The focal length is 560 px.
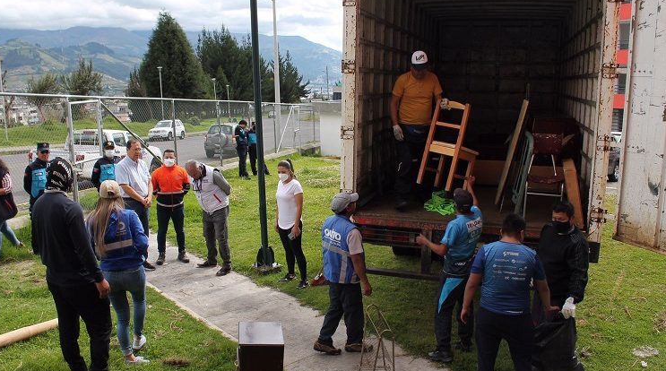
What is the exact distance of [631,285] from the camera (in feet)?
24.4

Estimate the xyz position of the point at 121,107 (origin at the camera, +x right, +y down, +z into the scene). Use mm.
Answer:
(-6276, -2300, 16535)

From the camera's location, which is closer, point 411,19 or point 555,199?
point 555,199

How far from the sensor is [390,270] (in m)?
5.95

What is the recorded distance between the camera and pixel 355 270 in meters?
5.16

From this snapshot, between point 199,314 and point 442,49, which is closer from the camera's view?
point 199,314

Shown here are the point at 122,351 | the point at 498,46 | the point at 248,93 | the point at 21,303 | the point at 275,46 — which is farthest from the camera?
the point at 248,93

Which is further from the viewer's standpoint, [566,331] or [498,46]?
[498,46]

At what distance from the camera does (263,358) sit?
439cm

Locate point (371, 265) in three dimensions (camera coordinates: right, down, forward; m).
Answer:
(0.57, 1.19, 8.29)

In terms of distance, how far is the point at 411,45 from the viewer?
8432 millimetres

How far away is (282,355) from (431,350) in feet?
5.79

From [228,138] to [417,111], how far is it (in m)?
12.7

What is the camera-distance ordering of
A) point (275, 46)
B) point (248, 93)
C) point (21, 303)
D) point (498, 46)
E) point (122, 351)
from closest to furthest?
point (122, 351) → point (21, 303) → point (498, 46) → point (275, 46) → point (248, 93)

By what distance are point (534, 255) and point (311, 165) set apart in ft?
51.8

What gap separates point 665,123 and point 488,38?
668 cm

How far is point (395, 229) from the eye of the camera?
5.78 m

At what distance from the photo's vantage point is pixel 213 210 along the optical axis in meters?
7.79

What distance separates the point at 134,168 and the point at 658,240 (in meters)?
6.33

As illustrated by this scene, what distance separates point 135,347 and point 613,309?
5.30m

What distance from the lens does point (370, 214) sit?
592cm

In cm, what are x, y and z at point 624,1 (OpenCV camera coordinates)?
(251, -159, 488)

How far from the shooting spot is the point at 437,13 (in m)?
9.49
